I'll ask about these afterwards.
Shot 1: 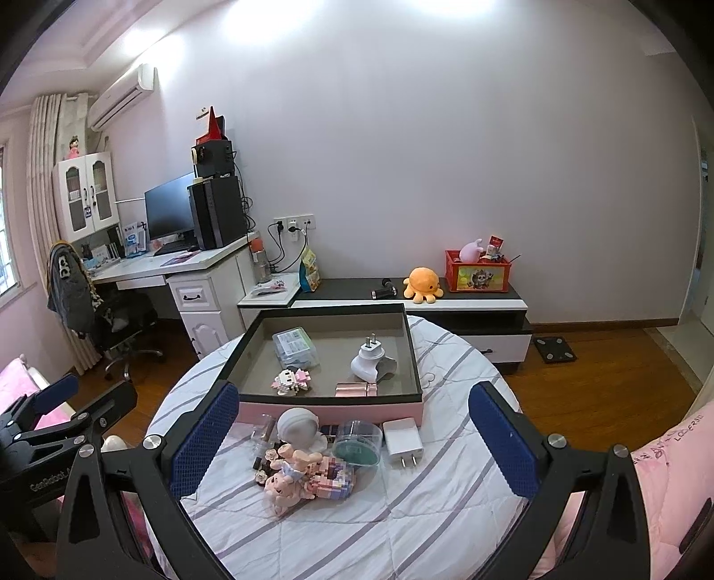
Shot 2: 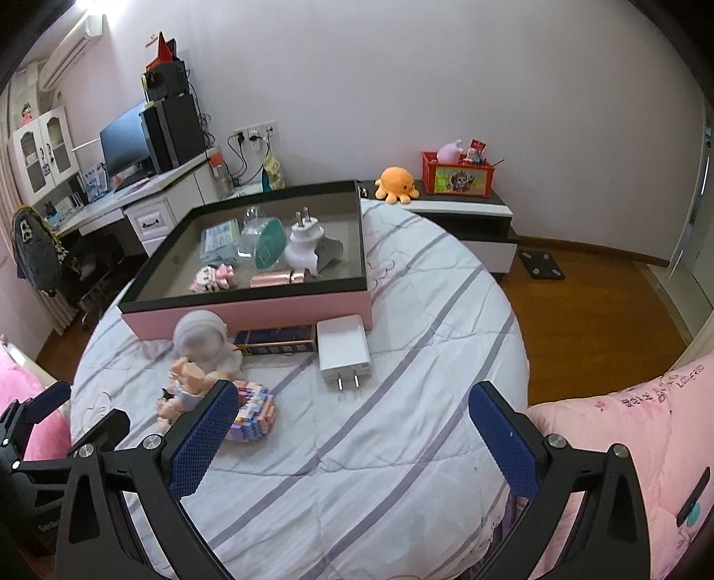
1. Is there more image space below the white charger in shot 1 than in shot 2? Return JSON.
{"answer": "no"}
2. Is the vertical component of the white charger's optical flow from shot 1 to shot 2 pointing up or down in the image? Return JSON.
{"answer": "up"}
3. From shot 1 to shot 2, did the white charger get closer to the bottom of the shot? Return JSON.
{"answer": "no"}
